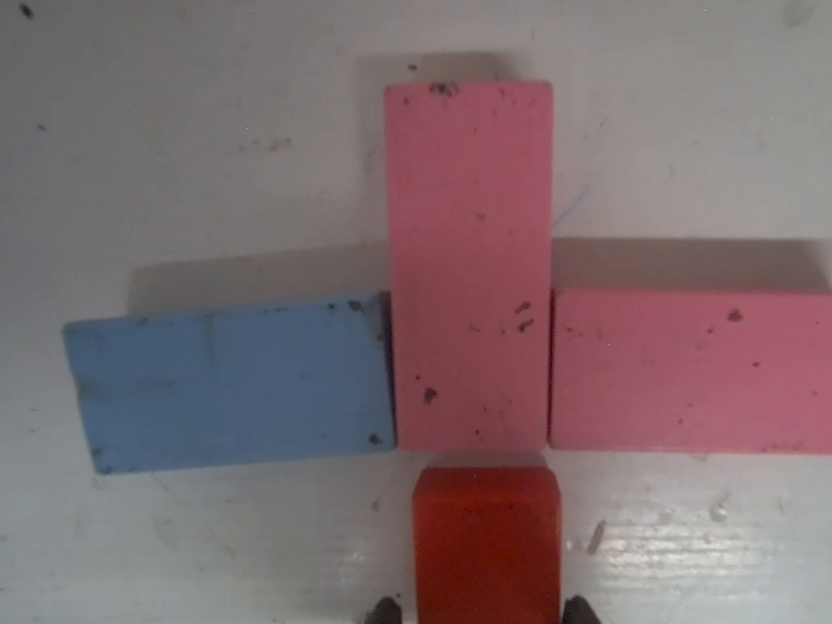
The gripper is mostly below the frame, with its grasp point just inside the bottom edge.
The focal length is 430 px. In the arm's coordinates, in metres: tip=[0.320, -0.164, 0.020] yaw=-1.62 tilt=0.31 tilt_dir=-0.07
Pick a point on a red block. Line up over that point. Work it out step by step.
Red block: pixel (488, 515)
Where the gripper would land: (478, 618)
Gap right in the image: about 0.002 m
Gap up in the image: about 0.026 m
Image right, in the arm's axes = (cos(yaw), sin(yaw)) = (cos(-1.62), sin(-1.62)) = (-0.049, -0.999)
Image up, in the arm's axes = (-sin(yaw), cos(yaw)) = (0.999, -0.049)
Move = gap right * image right + gap up * image up = 0.002 * (-0.049, -0.999) + 0.026 * (0.999, -0.049) = (0.026, -0.003) m
New position = tip + move = (0.320, -0.164) + (0.026, -0.003) = (0.346, -0.167) m
Distance to move = sqrt(0.026^2 + (-0.003)^2) = 0.026 m
Lined up already (within 0.02 m)? 0.026 >= 0.02, so no
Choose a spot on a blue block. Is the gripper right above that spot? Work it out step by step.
Blue block: pixel (228, 387)
Where the gripper would land: (478, 618)
Gap right in the image: about -0.047 m
Gap up in the image: about 0.050 m
Image right, in the arm's axes = (cos(yaw), sin(yaw)) = (cos(-1.62), sin(-1.62)) = (-0.049, -0.999)
Image up, in the arm's axes = (-sin(yaw), cos(yaw)) = (0.999, -0.049)
Move = gap right * image right + gap up * image up = -0.047 * (-0.049, -0.999) + 0.050 * (0.999, -0.049) = (0.052, 0.045) m
New position = tip + move = (0.320, -0.164) + (0.052, 0.045) = (0.372, -0.119) m
Distance to move = sqrt(0.052^2 + 0.045^2) = 0.069 m
Lined up (within 0.02 m)? 0.069 >= 0.02, so no
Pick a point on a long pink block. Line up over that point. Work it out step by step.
Long pink block: pixel (470, 136)
Where the gripper would land: (478, 618)
Gap right in the image: about -0.001 m
Gap up in the image: about 0.090 m
Image right, in the arm's axes = (cos(yaw), sin(yaw)) = (cos(-1.62), sin(-1.62)) = (-0.049, -0.999)
Image up, in the arm's axes = (-sin(yaw), cos(yaw)) = (0.999, -0.049)
Move = gap right * image right + gap up * image up = -0.001 * (-0.049, -0.999) + 0.090 * (0.999, -0.049) = (0.090, -0.003) m
New position = tip + move = (0.320, -0.164) + (0.090, -0.003) = (0.410, -0.167) m
Distance to move = sqrt(0.090^2 + (-0.003)^2) = 0.090 m
Lined up already (within 0.02 m)? 0.090 >= 0.02, so no
